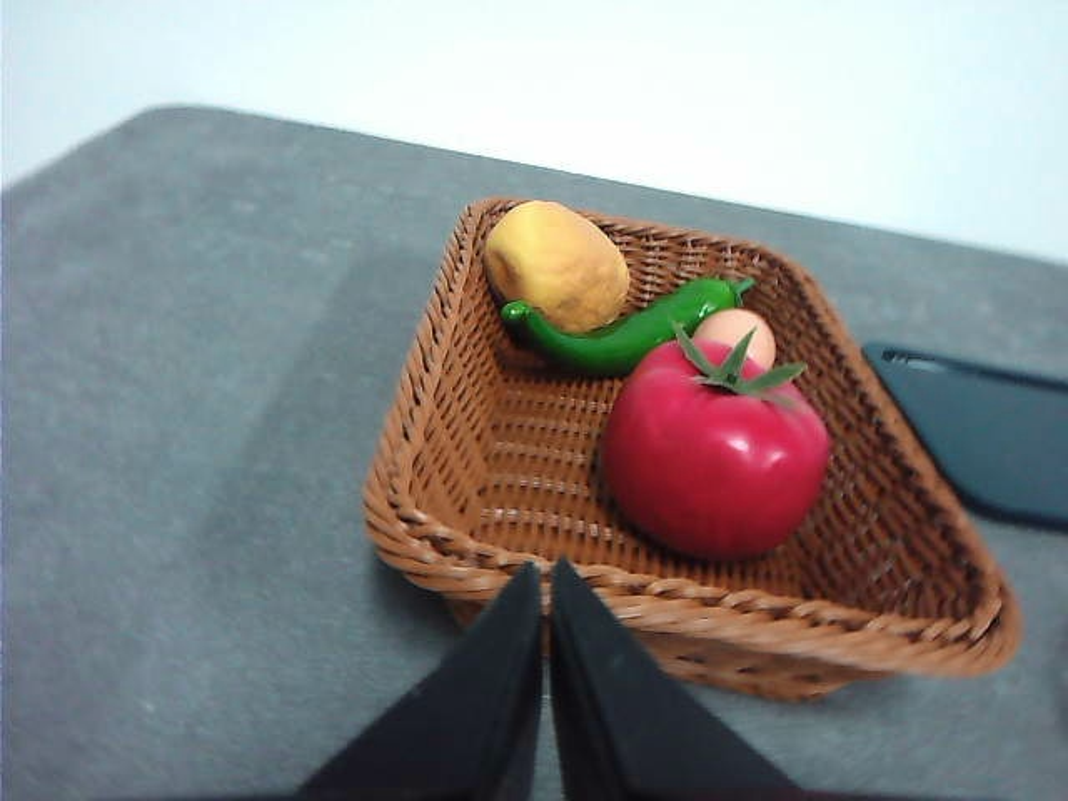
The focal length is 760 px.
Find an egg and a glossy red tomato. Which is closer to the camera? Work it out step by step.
Egg: at (728, 324), depth ≈ 38.2 cm
Glossy red tomato: at (713, 471), depth ≈ 25.0 cm
Depths: 25.0 < 38.2
Closer: glossy red tomato
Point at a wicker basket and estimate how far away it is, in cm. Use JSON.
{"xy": [484, 484], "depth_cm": 30.5}
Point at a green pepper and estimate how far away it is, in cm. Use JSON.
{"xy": [613, 349], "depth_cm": 37.3}
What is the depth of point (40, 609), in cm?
23.1
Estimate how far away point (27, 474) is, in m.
0.275
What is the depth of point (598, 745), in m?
0.078
